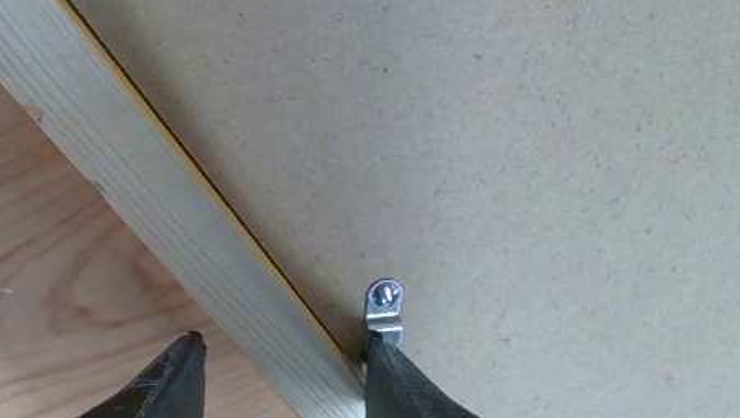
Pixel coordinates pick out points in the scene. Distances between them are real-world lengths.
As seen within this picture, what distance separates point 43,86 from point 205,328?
6.3 centimetres

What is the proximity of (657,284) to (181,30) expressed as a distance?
0.123 m

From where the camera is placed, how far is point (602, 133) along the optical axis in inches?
5.96

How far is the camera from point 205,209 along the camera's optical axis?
0.431 feet

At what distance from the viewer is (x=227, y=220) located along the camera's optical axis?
0.441 feet

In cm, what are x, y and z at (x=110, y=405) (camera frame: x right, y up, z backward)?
(-3.7, -2.8, -9.7)

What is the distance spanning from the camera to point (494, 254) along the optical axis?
6.23 inches

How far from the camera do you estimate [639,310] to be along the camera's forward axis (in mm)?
176

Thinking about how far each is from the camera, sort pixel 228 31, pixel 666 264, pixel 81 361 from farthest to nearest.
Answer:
1. pixel 666 264
2. pixel 81 361
3. pixel 228 31

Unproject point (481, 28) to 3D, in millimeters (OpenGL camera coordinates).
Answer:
(20, 33, -135)

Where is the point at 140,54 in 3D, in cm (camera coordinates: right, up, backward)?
(-4.0, 2.6, -12.0)

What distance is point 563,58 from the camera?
0.466 feet

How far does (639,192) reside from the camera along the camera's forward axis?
16.1 cm

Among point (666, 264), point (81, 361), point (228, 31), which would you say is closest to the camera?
point (228, 31)

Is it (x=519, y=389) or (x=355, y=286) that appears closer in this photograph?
(x=355, y=286)

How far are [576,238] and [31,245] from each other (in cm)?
11.5

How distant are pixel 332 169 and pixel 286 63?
0.023 metres

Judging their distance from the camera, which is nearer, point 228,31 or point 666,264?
point 228,31

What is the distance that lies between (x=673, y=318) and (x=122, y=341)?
5.17 inches

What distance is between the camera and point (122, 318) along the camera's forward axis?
0.142 metres

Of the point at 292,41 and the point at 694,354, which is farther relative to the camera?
the point at 694,354

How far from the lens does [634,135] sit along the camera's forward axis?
0.154m

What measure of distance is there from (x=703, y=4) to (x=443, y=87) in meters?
0.052
